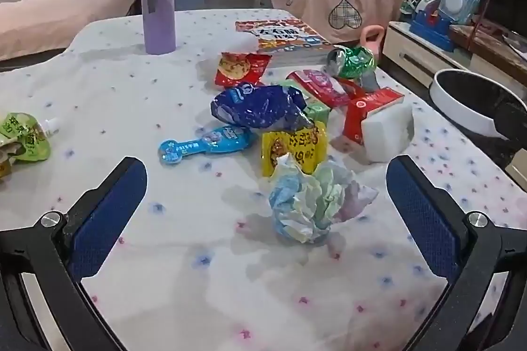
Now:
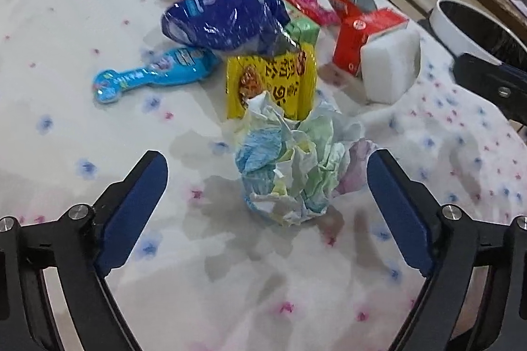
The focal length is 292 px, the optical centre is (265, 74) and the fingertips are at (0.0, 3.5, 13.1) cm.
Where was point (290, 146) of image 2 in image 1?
[304, 185]
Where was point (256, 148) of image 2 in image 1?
[283, 188]
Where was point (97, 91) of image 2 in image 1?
[162, 155]
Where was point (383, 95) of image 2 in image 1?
[380, 156]
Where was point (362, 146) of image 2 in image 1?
[354, 186]
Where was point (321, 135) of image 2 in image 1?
[325, 179]
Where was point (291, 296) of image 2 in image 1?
[307, 293]
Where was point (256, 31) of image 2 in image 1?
[282, 114]
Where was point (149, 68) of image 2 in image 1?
[202, 140]
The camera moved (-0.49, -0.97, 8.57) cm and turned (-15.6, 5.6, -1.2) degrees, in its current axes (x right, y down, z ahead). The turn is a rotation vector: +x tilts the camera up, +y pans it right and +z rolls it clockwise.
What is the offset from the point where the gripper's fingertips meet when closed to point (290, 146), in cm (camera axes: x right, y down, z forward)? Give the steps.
Match in image 1: (304, 185)
Lens distortion: too large to triangulate
Depth ~ 13.5 cm
Right of the camera = (x - centre x) * depth / focal length = (290 - 265) * 13.5 / 292 = 1.2 cm
Down from the camera = (y - centre y) * depth / focal length = (146 - 74) * 13.5 / 292 = 3.3 cm
Offset = (right, down, depth) - fingertips = (1.2, 3.3, 13.5) - (0.0, 3.5, 13.1) = (1.2, -0.2, 0.4) cm
If I closed now, would that point be between the fingertips? yes
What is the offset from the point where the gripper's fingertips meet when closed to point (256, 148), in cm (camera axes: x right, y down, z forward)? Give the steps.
Match in image 1: (283, 188)
Lens distortion: too large to triangulate
Depth ~ 14.1 cm
Right of the camera = (x - centre x) * depth / focal length = (256 - 265) * 14.1 / 292 = -0.4 cm
Down from the camera = (y - centre y) * depth / focal length = (148 - 74) * 14.1 / 292 = 3.6 cm
Offset = (right, down, depth) - fingertips = (-0.4, 3.6, 14.1) - (0.0, 3.5, 13.1) = (-0.4, 0.1, 1.0) cm
If I closed now, would that point be between the fingertips? maybe
